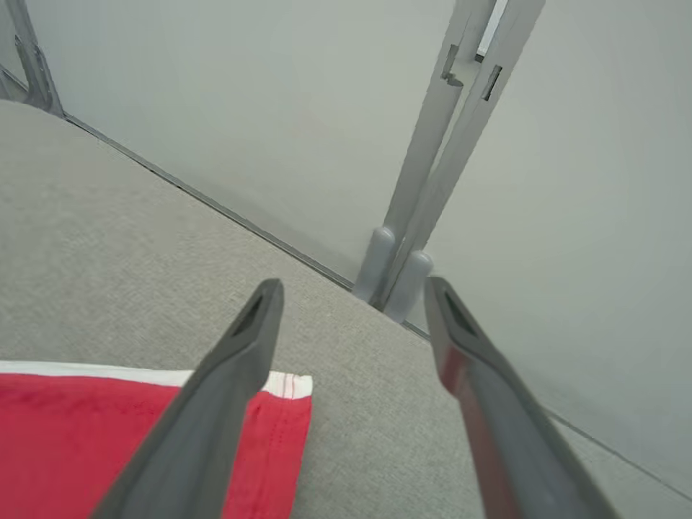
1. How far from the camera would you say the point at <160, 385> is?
Depth: 21.5 centimetres.
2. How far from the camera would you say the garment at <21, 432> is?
Depth: 18.0 centimetres.
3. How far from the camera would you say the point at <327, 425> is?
Depth: 22.7 centimetres.
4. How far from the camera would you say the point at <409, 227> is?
Depth: 52.8 centimetres.
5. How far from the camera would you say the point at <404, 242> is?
Depth: 54.6 centimetres.
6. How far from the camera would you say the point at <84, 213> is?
Depth: 30.8 centimetres.
